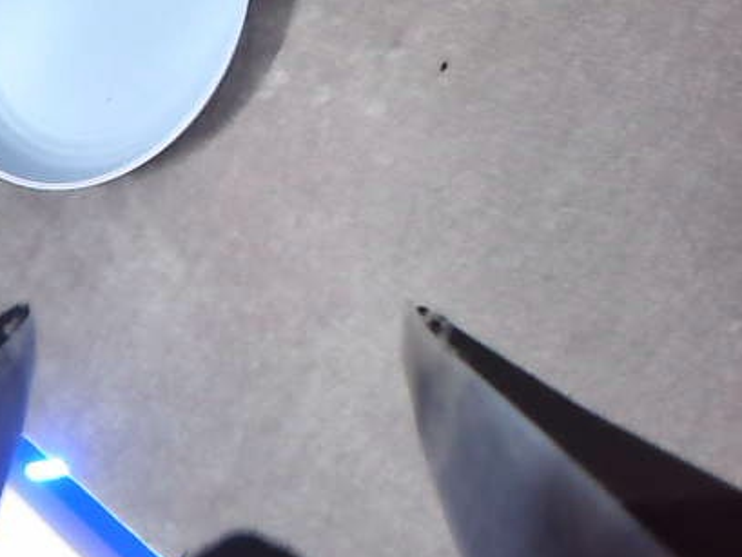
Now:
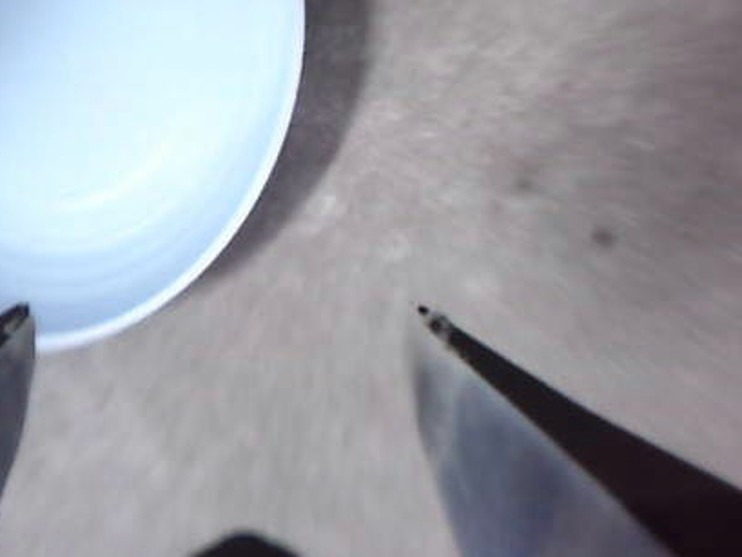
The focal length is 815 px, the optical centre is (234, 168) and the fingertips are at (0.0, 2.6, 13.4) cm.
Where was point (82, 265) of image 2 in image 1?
[117, 142]
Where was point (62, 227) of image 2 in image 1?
[103, 122]
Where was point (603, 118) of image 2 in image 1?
out of view
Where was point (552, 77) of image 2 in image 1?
out of view
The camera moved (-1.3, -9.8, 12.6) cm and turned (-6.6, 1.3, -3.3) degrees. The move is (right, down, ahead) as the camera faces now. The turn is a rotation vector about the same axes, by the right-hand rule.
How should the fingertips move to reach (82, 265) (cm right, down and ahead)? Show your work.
In image 1: (117, 142)
Lens distortion: small
Without the rotation = (117, 142) rotated by (6.6, -1.3, 3.3) degrees = (101, 40)
Parallax in y = 40 - 265 = -225 px
Pixels from centre = 40 - 168 = -128 px
Depth = (focal length · move down - pixels from centre · move ahead) / parallax = (815 · (-9.8) - (-128) · 12.6) / (-225) = (-7987 - (-1612.8)) / (-225) = -6374.2 / (-225) = 28.3 cm
Right of the camera = (x - centre x) · depth / focal length = (82 - 234) · 28.3 / 815 = -5.3 cm
Down from the camera = (y - centre y) · depth / focal length = (265 - 168) · 28.3 / 815 = 3.4 cm
Offset = (right, down, depth) - fingertips = (-5.3, 3.4, 28.3) - (0.0, 2.6, 13.4) = (-5.3, 0.8, 14.9) cm
Between the fingers? no
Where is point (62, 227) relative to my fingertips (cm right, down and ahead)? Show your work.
In image 1: (103, 122)
Lens distortion: small
Without the rotation = (103, 122) rotated by (6.6, -1.3, 3.3) degrees = (88, 18)
Parallax in y = 18 - 227 = -209 px
Pixels from centre = 18 - 168 = -150 px
Depth = (focal length · move down - pixels from centre · move ahead) / parallax = (815 · (-9.8) - (-150) · 12.6) / (-209) = (-7987 - (-1890)) / (-209) = -6097 / (-209) = 29.2 cm
Right of the camera = (x - centre x) · depth / focal length = (62 - 234) · 29.2 / 815 = -6.2 cm
Down from the camera = (y - centre y) · depth / focal length = (227 - 168) · 29.2 / 815 = 2.1 cm
Offset = (right, down, depth) - fingertips = (-6.2, 2.1, 29.2) - (0.0, 2.6, 13.4) = (-6.2, -0.5, 15.8) cm
Between the fingers? no
